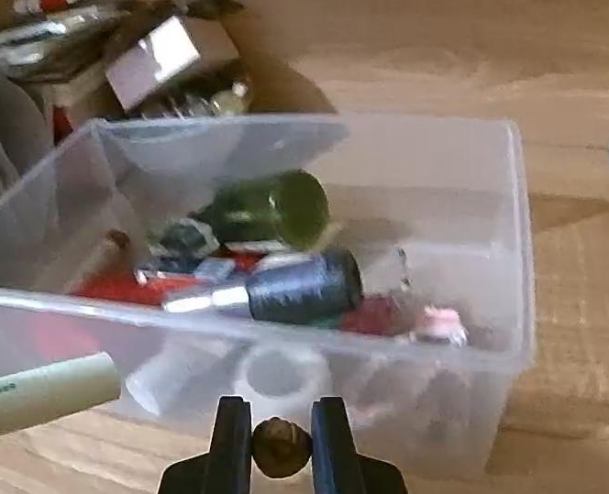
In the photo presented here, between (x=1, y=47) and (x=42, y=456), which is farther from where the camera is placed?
(x=1, y=47)

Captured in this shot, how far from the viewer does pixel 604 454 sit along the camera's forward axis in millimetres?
194

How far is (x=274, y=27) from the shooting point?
0.402m

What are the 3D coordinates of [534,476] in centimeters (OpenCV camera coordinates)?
(9.0, 8.7, 19.3)

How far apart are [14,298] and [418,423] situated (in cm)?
15.9

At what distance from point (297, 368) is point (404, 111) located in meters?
0.286

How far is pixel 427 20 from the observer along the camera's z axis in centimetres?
36.9

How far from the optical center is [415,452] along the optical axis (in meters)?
0.195

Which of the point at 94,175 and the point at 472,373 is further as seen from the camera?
the point at 94,175

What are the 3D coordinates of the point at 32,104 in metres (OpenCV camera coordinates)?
(-0.187, -0.101, 0.352)

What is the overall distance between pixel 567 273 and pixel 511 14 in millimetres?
185

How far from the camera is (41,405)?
0.451 ft

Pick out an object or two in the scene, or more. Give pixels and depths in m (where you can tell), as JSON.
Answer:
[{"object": "bin", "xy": [504, 347]}, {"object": "tube", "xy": [46, 393], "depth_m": 0.139}]

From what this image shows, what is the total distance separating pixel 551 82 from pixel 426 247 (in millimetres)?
169

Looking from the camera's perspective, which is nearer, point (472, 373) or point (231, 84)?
point (472, 373)

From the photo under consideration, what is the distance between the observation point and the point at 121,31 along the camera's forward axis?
1.144ft

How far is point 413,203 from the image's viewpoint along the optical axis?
308 mm

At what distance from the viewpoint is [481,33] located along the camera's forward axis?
36.2 centimetres
